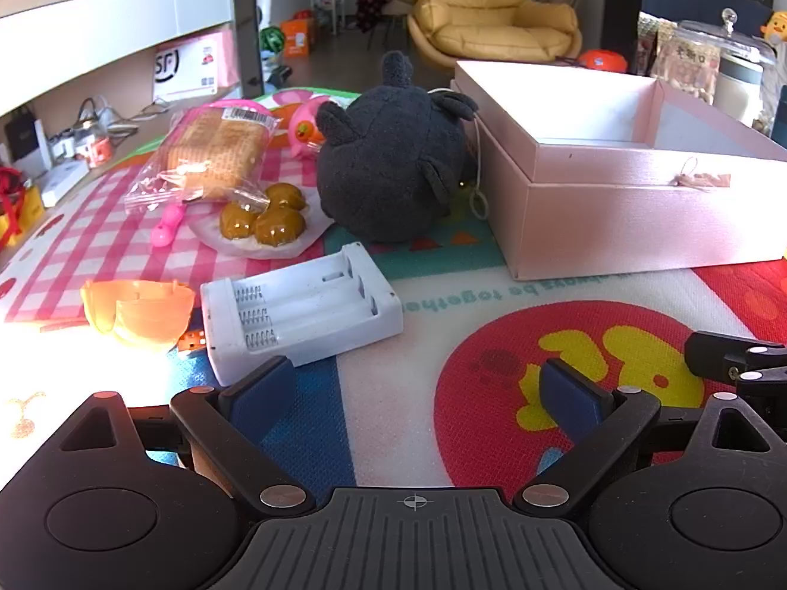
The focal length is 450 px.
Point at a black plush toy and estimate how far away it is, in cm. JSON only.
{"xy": [389, 164], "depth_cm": 19.7}
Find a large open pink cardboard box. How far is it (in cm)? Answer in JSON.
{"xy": [645, 217], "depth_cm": 19.5}
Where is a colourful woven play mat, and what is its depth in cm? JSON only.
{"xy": [472, 295], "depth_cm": 20.3}
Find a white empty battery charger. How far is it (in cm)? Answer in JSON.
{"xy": [300, 310], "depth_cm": 17.5}
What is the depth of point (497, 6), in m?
1.972
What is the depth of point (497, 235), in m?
0.234
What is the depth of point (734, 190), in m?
0.191
